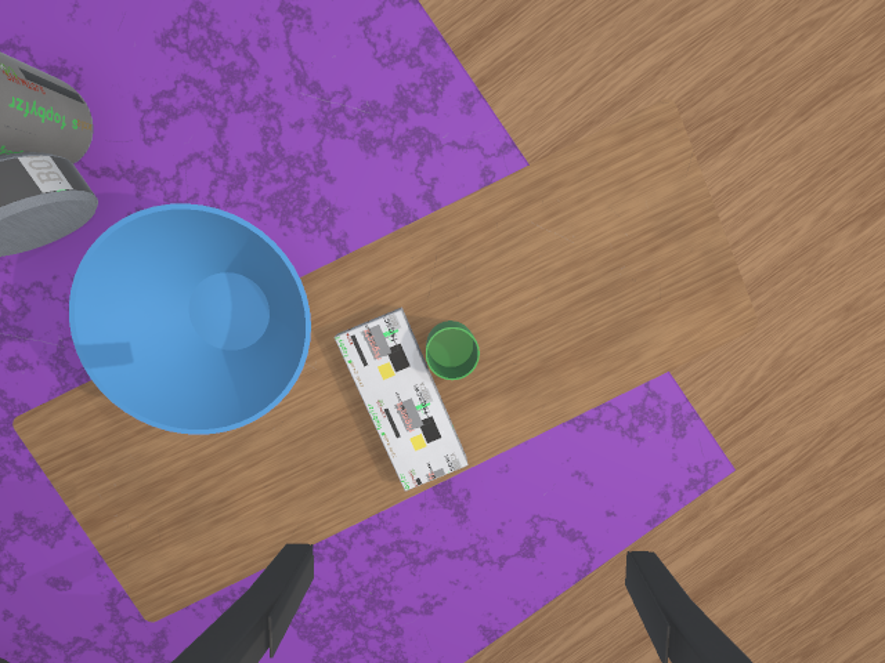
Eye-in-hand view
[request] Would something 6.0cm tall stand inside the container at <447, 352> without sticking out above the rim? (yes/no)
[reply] No
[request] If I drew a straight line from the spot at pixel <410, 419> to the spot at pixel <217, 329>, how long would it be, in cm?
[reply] About 16.9cm
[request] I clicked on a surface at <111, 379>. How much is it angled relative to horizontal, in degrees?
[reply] About 61 degrees
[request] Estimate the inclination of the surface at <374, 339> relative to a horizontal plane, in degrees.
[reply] About 0 degrees
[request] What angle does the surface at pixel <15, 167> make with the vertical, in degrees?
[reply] About 45 degrees
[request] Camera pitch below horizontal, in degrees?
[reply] About 81 degrees
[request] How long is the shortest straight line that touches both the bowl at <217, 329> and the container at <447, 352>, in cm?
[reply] About 8.4cm
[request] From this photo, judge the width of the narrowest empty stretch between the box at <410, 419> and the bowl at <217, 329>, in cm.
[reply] About 3.2cm
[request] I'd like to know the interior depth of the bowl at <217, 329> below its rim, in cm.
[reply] About 6.5cm
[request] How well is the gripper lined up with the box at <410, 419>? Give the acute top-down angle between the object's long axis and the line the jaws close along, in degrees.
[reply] About 67 degrees
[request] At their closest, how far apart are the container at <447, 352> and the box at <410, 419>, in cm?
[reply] About 0.4cm
